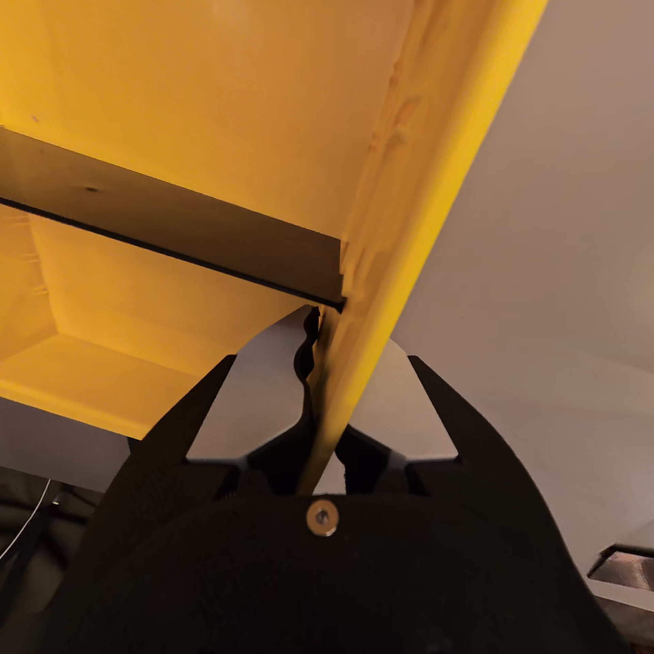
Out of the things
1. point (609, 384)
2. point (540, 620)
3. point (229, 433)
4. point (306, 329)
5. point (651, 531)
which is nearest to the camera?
point (540, 620)

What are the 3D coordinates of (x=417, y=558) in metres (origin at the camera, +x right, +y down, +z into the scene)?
(0.015, 0.038, 0.045)

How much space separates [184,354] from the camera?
191 mm

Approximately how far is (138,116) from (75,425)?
0.29 meters

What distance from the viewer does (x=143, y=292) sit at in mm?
172

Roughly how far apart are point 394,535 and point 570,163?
15.7 centimetres

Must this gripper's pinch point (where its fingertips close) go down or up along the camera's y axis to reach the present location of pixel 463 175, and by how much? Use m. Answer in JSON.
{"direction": "up", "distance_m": 0.019}

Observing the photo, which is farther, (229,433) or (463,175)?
(229,433)

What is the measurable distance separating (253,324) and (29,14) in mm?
159

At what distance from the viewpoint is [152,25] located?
109 millimetres

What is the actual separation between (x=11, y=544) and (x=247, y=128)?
54.6 cm

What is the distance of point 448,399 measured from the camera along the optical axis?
0.08 metres

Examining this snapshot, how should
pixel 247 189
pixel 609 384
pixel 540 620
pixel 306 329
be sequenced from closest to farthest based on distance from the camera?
1. pixel 540 620
2. pixel 306 329
3. pixel 247 189
4. pixel 609 384

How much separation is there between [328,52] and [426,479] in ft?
0.49

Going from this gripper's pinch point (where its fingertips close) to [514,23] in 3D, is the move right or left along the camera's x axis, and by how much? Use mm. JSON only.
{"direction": "right", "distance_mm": 28}

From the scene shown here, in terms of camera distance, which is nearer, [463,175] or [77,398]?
[463,175]

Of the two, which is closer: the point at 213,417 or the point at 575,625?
the point at 575,625

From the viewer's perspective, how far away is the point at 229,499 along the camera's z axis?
54mm

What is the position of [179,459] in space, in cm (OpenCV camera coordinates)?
(-3.4, 3.1, 6.4)

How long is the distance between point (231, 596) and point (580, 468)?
26.4 centimetres

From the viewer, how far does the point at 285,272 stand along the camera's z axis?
92 mm

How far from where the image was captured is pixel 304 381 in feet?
0.29

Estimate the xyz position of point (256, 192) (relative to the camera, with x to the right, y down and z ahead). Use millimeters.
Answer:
(-34, -65, 134)

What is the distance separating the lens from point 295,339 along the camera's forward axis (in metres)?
0.10

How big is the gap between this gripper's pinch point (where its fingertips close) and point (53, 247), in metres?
0.17

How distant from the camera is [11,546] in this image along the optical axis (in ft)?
1.10

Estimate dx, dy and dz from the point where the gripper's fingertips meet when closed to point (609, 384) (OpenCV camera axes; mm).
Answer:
(172, 42, 20)
